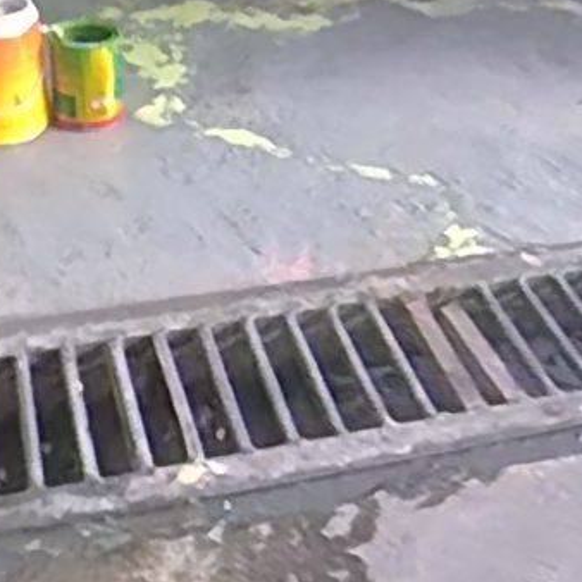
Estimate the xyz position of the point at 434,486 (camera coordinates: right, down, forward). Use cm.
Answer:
(13.9, 18.9, 103.7)

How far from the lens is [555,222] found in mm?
1382

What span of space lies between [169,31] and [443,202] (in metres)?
0.627

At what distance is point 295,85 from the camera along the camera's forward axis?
1.587 metres

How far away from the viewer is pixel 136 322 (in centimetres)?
117.1

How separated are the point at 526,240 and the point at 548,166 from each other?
0.169 meters

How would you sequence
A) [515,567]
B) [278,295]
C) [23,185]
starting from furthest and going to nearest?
1. [23,185]
2. [278,295]
3. [515,567]

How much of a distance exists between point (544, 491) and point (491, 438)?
88 mm

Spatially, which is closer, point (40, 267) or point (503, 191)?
point (40, 267)

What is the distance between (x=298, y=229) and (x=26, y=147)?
16.50 inches

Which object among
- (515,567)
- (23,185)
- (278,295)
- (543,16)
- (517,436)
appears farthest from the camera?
(543,16)

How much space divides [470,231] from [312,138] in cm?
27.9

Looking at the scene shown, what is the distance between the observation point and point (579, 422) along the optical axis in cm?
111.5

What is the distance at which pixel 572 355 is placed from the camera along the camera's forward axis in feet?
4.224

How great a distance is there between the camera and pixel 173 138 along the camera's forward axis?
4.913ft

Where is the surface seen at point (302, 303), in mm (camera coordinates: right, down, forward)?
(12, 15, 1219)

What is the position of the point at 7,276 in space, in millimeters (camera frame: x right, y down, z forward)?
(-331, -17, 1225)

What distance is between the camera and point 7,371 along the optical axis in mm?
1126

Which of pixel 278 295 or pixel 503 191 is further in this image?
pixel 503 191

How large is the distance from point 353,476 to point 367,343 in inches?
8.34

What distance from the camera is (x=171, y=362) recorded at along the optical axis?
45.50 inches

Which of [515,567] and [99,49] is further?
[99,49]

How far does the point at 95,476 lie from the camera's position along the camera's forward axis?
1.015 m
